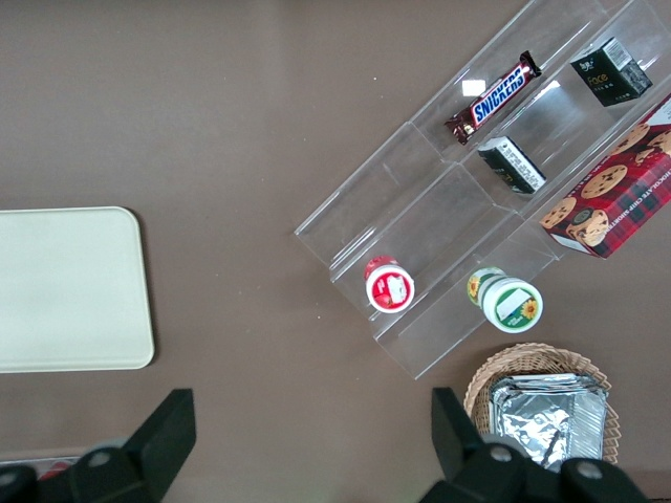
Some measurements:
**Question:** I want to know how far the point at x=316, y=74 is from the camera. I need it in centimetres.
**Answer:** approximately 57.7 centimetres

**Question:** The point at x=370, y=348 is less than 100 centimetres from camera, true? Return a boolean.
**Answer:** true

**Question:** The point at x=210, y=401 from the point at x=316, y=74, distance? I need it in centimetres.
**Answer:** approximately 52.6 centimetres

